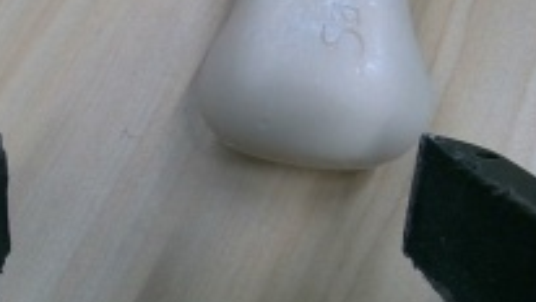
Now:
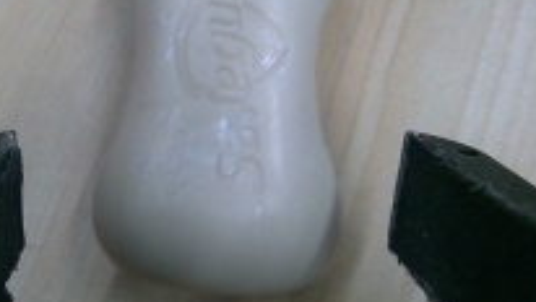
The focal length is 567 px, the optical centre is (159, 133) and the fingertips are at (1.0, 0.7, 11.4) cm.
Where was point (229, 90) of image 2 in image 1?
out of view
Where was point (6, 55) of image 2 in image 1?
out of view
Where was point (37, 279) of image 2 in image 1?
[135, 165]
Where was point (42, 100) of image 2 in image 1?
[151, 19]
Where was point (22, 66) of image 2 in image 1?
out of view
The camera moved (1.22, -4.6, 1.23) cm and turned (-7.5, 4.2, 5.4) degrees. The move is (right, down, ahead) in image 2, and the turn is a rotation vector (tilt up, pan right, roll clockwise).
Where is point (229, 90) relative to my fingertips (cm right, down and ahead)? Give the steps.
Match in image 1: out of view, so can't triangulate
Estimated depth ~ 11.1 cm
Right of the camera = (x - centre x) * depth / focal length = (229 - 159) * 11.1 / 567 = 1.4 cm
Down from the camera = (y - centre y) * depth / focal length = (90 - 133) * 11.1 / 567 = -0.8 cm
From the fingertips = (right, down, depth) - fingertips = (1.4, -0.8, 11.1) - (1.0, 0.7, 11.4) = (0.4, -1.5, -0.3) cm
Between the fingers? maybe
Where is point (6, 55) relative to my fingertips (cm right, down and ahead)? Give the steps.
Match in image 1: out of view, so can't triangulate
Estimated depth ~ 15.4 cm
Right of the camera = (x - centre x) * depth / focal length = (6 - 159) * 15.4 / 567 = -4.2 cm
Down from the camera = (y - centre y) * depth / focal length = (55 - 133) * 15.4 / 567 = -2.1 cm
From the fingertips = (right, down, depth) - fingertips = (-4.2, -2.1, 15.4) - (1.0, 0.7, 11.4) = (-5.2, -2.8, 4.0) cm
Between the fingers? no
